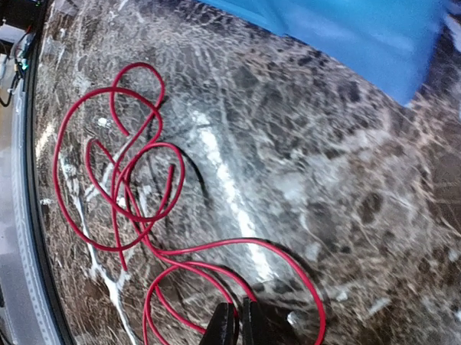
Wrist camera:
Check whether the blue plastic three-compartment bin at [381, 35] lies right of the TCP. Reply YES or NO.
YES
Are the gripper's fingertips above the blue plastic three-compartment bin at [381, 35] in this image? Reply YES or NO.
NO
